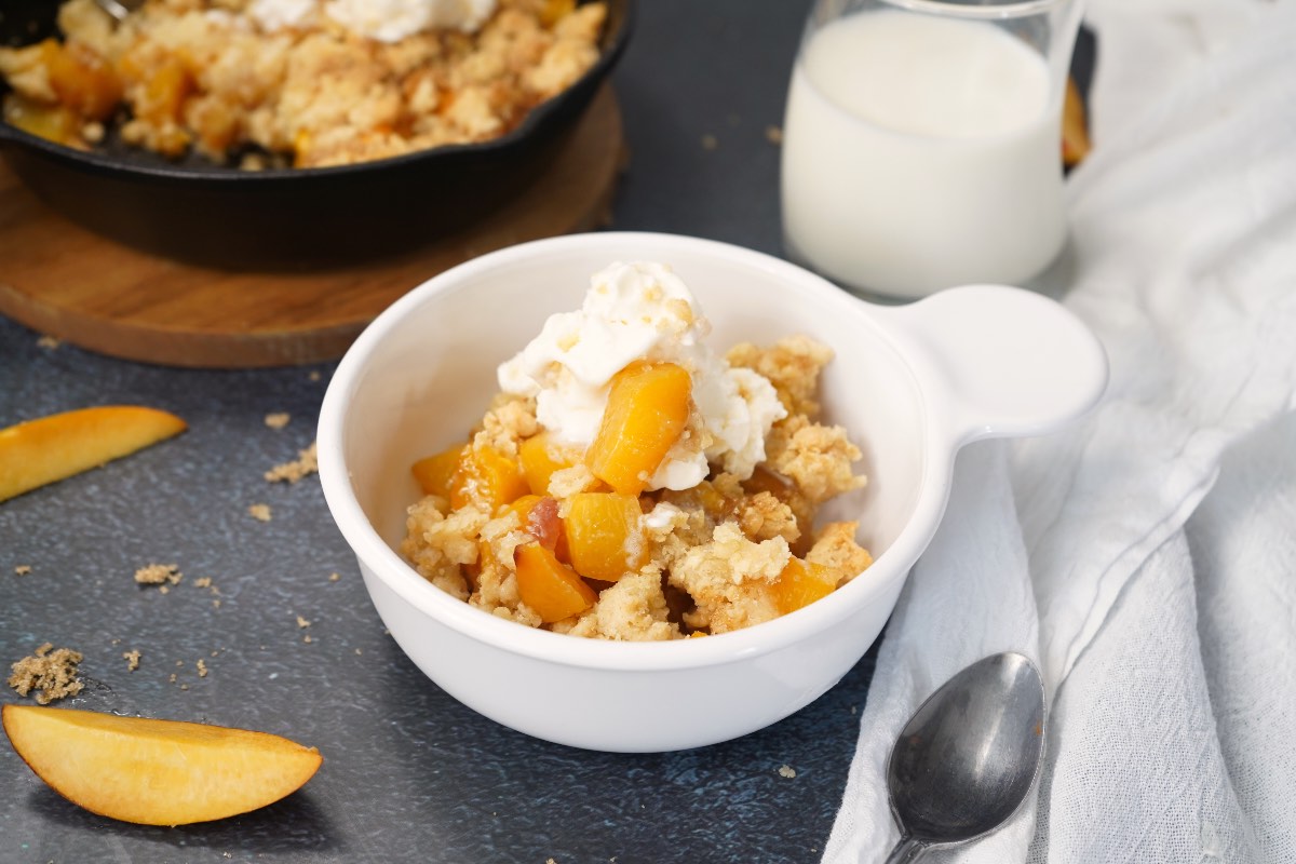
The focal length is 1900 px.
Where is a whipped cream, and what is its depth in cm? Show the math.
Position in the image: (646, 335)
Edge pixels: (544, 326), (767, 430)
Apparent size = sqrt((767 - 544)^2 + (430 - 326)^2) = 246 px
Real size: about 5.1 cm
Distance = focal length * real size / apparent size = 1900 * 5.1 / 246 = 39.4 cm
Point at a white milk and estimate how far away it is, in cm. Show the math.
Position in the image: (920, 154)
Edge pixels: (796, 66), (1055, 253)
Apparent size = sqrt((1055 - 796)^2 + (253 - 66)^2) = 319 px
Real size: about 8.4 cm
Distance = focal length * real size / apparent size = 1900 * 8.4 / 319 = 50.0 cm
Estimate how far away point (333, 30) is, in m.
0.540
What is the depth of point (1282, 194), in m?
0.512
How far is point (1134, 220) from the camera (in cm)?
53.6
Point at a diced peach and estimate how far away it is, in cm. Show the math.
Position in the image: (639, 423)
Edge pixels: (610, 486), (669, 363)
Apparent size = sqrt((669 - 610)^2 + (486 - 363)^2) = 136 px
Real size: about 2.7 cm
Distance = focal length * real size / apparent size = 1900 * 2.7 / 136 = 37.7 cm
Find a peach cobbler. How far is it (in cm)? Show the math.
Position in the image: (643, 476)
Edge pixels: (409, 508), (856, 449)
Apparent size = sqrt((856 - 409)^2 + (508 - 449)^2) = 451 px
Real size: about 9.3 cm
Distance = focal length * real size / apparent size = 1900 * 9.3 / 451 = 39.2 cm
